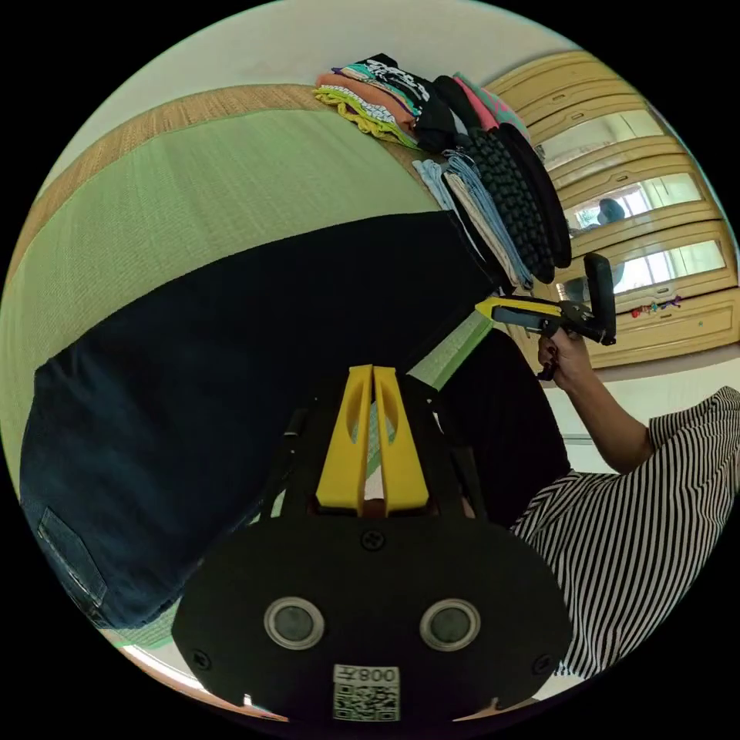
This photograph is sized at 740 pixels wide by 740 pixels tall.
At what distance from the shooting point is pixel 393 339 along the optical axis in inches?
12.40

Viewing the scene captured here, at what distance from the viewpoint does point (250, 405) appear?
21.4 centimetres

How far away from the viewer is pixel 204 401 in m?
0.19

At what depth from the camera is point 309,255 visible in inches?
10.39

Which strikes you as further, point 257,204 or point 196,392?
point 257,204

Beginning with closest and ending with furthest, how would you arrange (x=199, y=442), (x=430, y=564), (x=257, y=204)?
(x=430, y=564), (x=199, y=442), (x=257, y=204)

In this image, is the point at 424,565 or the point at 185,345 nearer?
the point at 424,565

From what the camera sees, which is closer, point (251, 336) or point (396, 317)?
point (251, 336)

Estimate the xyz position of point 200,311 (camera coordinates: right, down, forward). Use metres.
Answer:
(-0.201, -0.076, 0.195)

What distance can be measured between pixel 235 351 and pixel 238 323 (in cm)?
3.4

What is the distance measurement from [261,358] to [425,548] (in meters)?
0.24

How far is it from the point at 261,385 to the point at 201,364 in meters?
0.07

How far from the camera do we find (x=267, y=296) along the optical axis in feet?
0.77

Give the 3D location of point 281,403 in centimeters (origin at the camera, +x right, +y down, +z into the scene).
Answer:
(-10.6, 3.0, 23.2)

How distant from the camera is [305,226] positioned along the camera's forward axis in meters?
0.30

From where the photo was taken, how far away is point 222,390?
0.659ft

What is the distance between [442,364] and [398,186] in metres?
0.48

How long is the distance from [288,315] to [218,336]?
87mm

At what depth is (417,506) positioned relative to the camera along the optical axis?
6.2 centimetres

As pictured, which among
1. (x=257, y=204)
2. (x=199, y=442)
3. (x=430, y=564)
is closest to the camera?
(x=430, y=564)

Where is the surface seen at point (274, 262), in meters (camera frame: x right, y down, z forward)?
(-0.130, -0.148, 0.241)

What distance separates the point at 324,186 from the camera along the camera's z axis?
0.32 meters

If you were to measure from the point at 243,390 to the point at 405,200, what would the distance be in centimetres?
55.3
